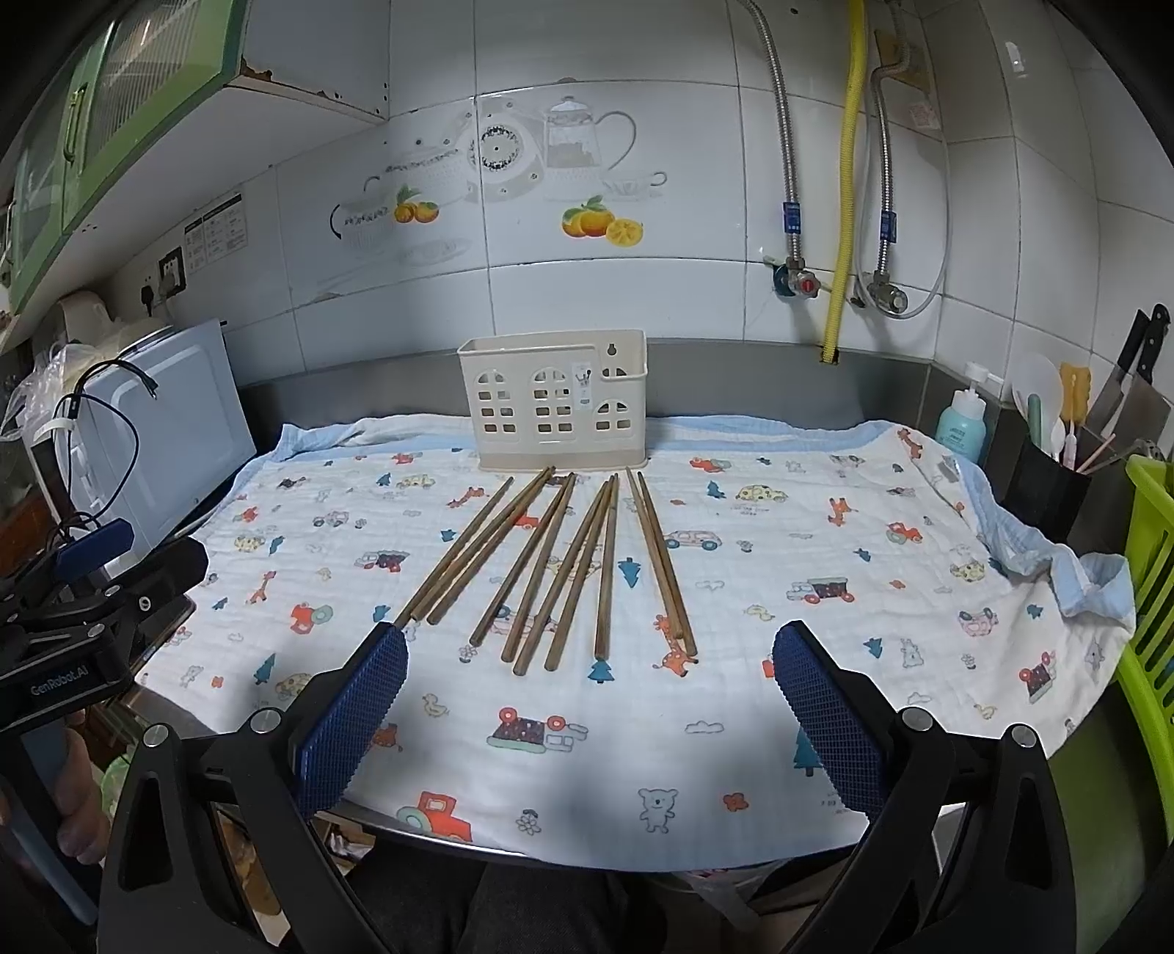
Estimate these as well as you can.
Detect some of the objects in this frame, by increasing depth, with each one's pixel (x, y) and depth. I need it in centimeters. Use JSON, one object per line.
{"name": "wooden chopstick", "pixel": [602, 645], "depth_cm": 29.5}
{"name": "white patterned cloth", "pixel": [895, 552], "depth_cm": 34.6}
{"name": "wooden chopstick", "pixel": [511, 513], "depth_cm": 43.8}
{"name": "beige plastic basket", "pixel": [576, 400], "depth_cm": 45.7}

